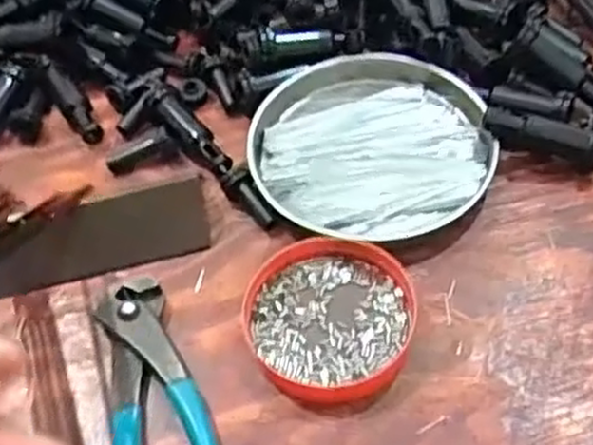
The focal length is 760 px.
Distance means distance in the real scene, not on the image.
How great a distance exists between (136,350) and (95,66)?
20.4cm

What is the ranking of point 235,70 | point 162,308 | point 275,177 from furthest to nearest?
point 235,70, point 275,177, point 162,308

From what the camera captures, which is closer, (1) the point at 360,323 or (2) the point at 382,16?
(1) the point at 360,323

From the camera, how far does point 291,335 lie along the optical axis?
0.364m

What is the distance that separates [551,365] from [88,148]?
28.9 cm

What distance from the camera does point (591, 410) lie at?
1.105ft

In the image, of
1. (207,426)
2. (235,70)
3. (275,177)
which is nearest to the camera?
(207,426)

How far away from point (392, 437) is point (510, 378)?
6.2cm

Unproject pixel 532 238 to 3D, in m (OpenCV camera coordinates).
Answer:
(0.124, 0.008, 0.395)

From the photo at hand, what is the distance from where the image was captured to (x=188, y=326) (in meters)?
0.379

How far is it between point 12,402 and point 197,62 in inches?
9.05

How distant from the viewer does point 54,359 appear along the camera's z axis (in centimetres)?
37.4

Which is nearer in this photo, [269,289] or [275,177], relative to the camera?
[269,289]

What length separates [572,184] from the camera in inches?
16.39

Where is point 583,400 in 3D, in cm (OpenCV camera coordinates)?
(12.9, 8.1, 34.0)

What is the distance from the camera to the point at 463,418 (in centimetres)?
33.6

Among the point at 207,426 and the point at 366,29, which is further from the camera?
the point at 366,29

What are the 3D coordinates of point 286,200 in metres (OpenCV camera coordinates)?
(-0.005, -0.012, 0.410)

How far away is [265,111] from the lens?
0.448 meters

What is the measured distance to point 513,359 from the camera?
35.2cm

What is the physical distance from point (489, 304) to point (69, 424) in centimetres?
20.7

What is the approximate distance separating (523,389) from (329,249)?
4.47 inches

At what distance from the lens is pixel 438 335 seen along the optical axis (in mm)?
364
